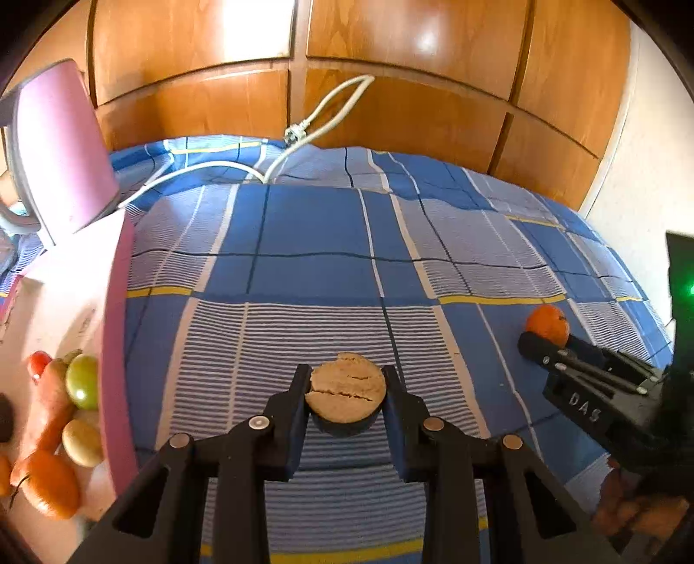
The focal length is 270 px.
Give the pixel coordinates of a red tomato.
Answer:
[39, 362]

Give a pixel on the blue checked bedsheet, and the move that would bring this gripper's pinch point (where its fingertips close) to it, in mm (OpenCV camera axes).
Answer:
(304, 243), offset (-34, -85, 89)

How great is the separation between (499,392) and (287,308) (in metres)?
0.151

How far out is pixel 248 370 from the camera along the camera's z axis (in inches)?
5.44

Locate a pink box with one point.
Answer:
[114,347]

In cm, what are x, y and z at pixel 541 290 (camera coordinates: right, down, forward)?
(20.4, -1.2, 22.1)

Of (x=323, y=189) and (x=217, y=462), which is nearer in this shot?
(x=217, y=462)

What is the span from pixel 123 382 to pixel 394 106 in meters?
0.478

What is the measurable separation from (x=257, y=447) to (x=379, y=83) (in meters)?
0.459

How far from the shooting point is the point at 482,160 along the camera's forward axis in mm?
417

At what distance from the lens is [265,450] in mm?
66

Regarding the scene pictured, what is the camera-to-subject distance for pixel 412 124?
365 millimetres

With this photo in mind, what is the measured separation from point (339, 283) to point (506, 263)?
0.599 feet

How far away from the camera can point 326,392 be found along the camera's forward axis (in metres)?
0.096

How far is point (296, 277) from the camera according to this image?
0.192 meters

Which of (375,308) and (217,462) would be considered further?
(375,308)

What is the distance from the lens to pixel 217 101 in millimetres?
291

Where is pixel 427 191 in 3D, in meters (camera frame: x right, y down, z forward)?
(0.106, -0.142, 0.307)

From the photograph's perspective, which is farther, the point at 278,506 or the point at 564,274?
the point at 564,274

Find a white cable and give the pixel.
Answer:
[316, 135]

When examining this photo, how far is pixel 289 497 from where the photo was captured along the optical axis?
3.77 inches

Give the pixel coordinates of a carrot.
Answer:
[50,399]

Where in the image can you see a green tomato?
(83, 382)
